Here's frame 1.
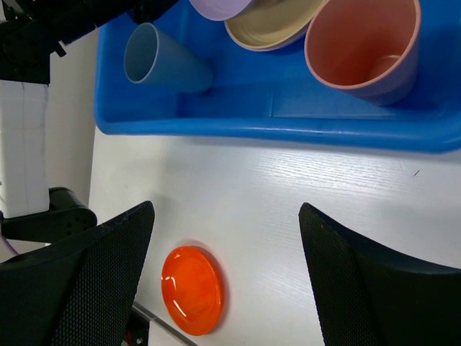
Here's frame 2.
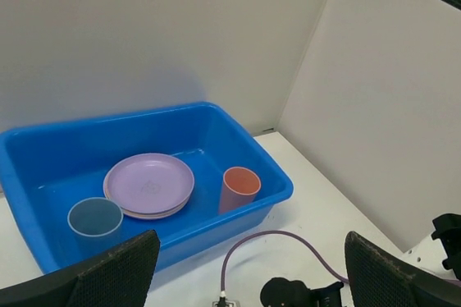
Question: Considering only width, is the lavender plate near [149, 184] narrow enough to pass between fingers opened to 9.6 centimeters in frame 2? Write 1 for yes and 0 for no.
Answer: 0

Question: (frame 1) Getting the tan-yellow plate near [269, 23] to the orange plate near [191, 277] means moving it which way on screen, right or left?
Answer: left

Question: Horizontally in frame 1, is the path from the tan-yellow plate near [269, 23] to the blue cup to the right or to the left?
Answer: left

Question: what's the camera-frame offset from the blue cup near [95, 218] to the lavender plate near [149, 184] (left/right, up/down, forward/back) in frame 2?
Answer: 3.2 centimeters to the right, 7.2 centimeters up and 19.2 centimeters forward

